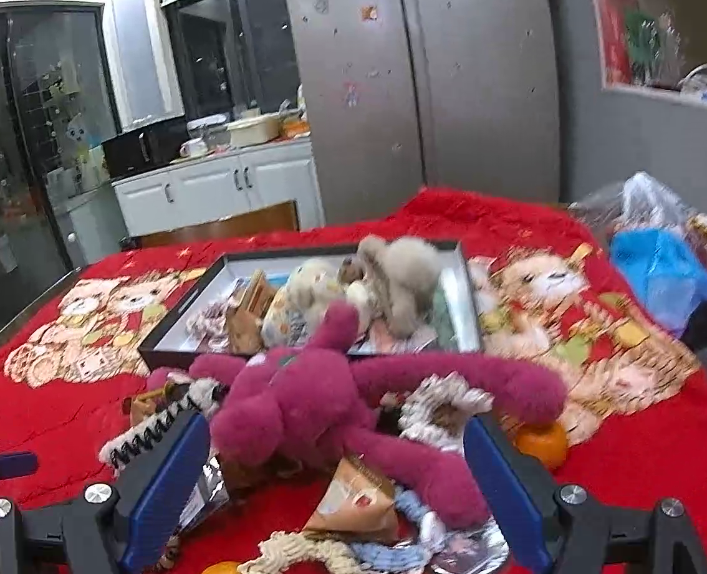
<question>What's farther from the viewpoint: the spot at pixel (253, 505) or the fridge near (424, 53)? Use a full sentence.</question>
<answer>Of the spot at pixel (253, 505) and the fridge near (424, 53), the more distant from the viewpoint is the fridge near (424, 53).</answer>
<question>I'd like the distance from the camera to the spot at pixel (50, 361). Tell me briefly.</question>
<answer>The spot at pixel (50, 361) sits 38cm from the camera.</answer>
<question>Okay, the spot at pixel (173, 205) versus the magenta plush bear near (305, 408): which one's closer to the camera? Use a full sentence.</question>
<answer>Between the spot at pixel (173, 205) and the magenta plush bear near (305, 408), the one closer to the camera is the magenta plush bear near (305, 408).</answer>
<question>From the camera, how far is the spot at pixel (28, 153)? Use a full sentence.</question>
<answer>The spot at pixel (28, 153) has a depth from the camera of 134cm.</answer>
